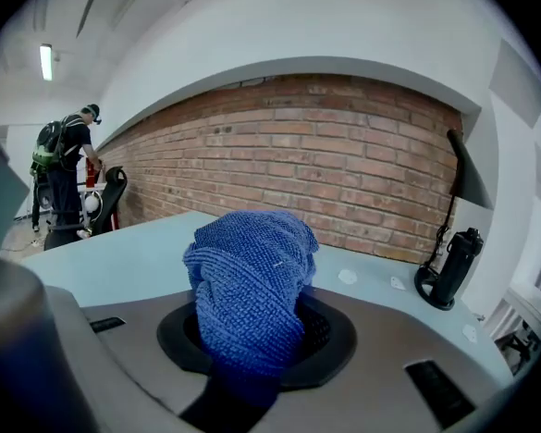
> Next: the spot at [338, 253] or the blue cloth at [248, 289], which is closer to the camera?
The blue cloth at [248, 289]
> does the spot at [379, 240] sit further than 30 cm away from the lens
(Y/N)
Y
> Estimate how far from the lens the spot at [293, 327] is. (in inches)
~2.6 in
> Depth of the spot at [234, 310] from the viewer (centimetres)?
~6.2 cm
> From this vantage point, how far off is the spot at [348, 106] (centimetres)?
~40.7 cm
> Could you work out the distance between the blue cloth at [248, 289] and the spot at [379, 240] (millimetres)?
~596 mm
